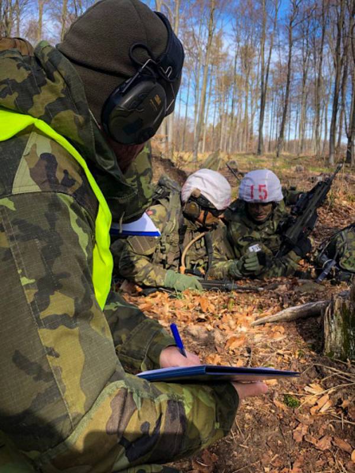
Input: How far away from the viewer does the assault rifle at column 210, row 287 sit, in centimeters? Number only.
Output: 288.9
Input: Would you say the soldier wearing white helmet cover at column 180, row 233 is behind the spot at pixel column 137, row 10, depth-wise, from the camera's view?
Output: Yes
Input: Need to know if the blue clipboard at column 215, row 374 is further from the camera than the white helmet cover at column 208, row 187.
Output: No
Input: Depth to the spot at pixel column 5, row 156, please. Give it in centimeters. Number only.
Output: 106.4
Input: Report the depth value at the spot at pixel column 12, row 274. Give it in centimeters. Number only.
Output: 103.3
